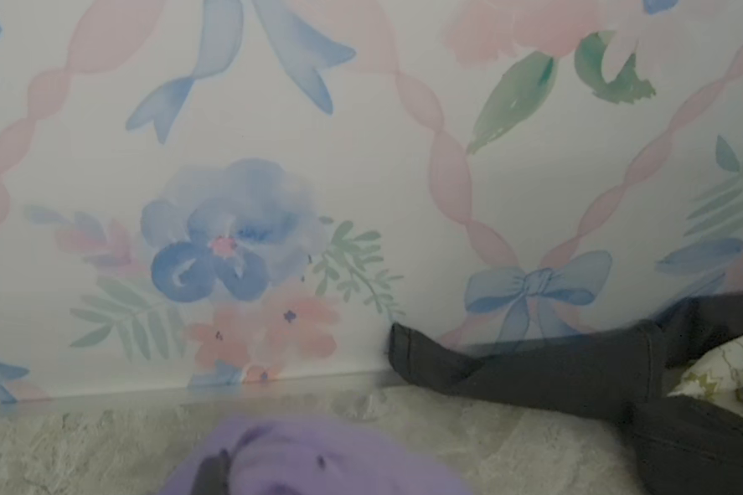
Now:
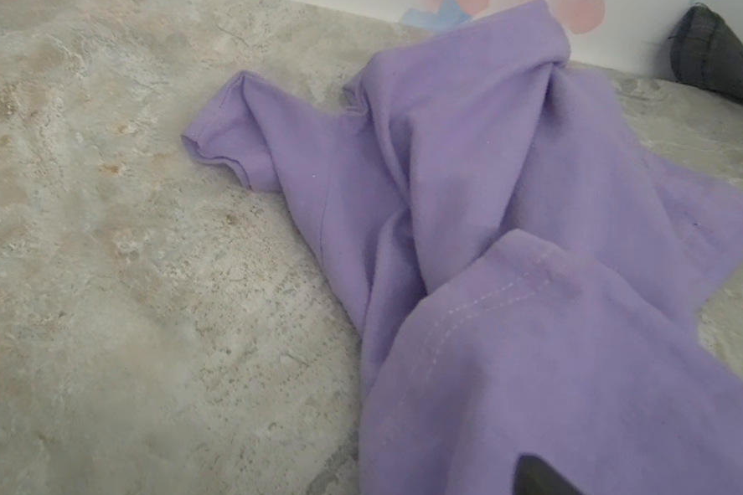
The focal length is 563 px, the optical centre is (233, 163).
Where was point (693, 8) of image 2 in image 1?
[393, 327]
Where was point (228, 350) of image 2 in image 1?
out of view
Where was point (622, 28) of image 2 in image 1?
[354, 345]
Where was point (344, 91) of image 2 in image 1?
out of view
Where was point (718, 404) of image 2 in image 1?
out of view
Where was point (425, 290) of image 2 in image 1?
out of view
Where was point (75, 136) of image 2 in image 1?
out of view
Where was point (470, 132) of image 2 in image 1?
out of view
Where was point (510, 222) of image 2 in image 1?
out of view
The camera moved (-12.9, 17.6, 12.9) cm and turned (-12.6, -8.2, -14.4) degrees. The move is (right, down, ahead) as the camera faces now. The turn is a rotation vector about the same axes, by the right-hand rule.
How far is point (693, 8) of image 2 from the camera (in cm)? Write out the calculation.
In image 1: (393, 327)
Lens distortion: small, but non-square pixels can throw off triangulation
Depth by eye ≈ 40.6 cm
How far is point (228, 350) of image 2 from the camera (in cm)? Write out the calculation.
In image 1: out of view, so can't triangulate
Depth by eye ≈ 22.0 cm
